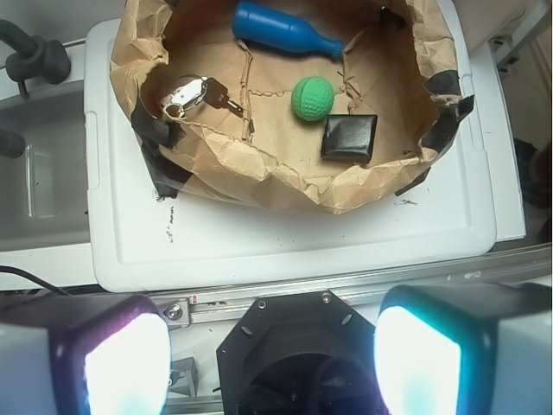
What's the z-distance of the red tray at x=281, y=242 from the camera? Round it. No red tray in this image
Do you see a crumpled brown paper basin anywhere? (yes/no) Yes
